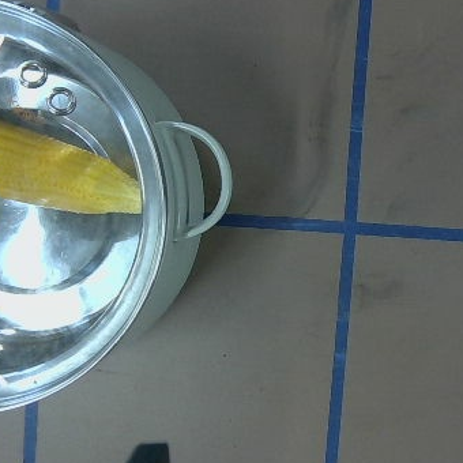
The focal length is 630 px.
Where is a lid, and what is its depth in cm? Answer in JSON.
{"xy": [10, 302], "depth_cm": 43.1}
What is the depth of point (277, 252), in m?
0.50
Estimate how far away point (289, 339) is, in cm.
50.7
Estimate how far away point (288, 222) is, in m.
0.50
